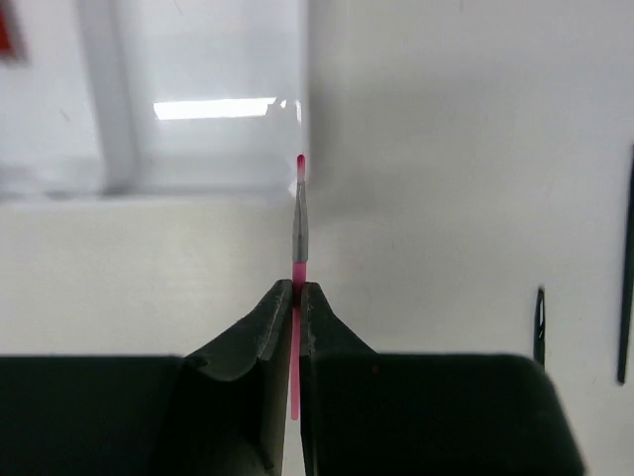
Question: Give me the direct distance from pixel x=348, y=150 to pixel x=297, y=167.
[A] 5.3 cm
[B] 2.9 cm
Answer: [B]

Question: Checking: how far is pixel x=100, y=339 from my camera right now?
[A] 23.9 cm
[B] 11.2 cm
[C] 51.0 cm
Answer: [A]

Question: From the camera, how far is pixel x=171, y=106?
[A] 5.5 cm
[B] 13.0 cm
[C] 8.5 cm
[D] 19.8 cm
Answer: [D]

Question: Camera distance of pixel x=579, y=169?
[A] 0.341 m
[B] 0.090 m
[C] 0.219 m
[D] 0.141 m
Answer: [C]

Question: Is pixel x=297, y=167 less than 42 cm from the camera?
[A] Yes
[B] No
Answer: [A]

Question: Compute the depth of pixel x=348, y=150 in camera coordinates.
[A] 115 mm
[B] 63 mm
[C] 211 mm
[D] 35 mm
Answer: [C]

